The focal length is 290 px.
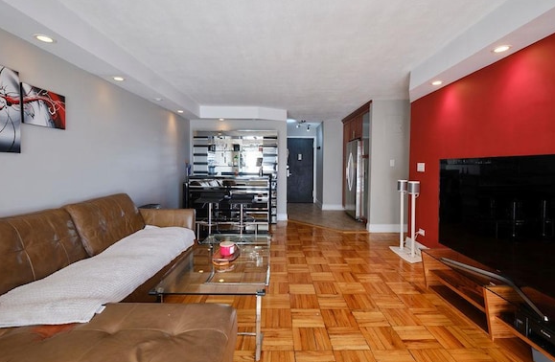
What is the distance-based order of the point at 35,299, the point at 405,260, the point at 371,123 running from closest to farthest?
1. the point at 35,299
2. the point at 405,260
3. the point at 371,123

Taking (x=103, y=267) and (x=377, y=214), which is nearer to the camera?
(x=103, y=267)

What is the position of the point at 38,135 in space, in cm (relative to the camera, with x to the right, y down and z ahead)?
(-191, -37, 233)

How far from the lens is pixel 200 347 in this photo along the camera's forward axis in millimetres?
1163

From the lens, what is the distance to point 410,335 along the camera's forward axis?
6.75ft

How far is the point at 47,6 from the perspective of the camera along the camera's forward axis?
6.36ft

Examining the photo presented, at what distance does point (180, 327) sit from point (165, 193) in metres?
3.78

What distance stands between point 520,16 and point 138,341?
285cm

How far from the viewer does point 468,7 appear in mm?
2039

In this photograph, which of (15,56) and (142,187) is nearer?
(15,56)

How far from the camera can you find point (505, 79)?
7.72 ft

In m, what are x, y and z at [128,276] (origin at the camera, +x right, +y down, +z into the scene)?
(-0.99, 0.64, 1.95)

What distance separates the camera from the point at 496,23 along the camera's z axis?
205cm

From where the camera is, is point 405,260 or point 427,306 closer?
point 427,306

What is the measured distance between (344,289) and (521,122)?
2059 mm

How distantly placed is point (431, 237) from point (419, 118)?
63.6 inches

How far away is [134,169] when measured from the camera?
3.78 meters

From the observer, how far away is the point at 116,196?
3.06 meters

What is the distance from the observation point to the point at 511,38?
78.9 inches

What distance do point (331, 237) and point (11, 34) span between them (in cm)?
440

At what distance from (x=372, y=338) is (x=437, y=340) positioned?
0.45 m

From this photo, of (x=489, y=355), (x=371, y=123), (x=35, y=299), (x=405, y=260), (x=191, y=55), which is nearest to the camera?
(x=35, y=299)

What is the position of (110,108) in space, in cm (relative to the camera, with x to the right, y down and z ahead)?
(-191, -83, 331)
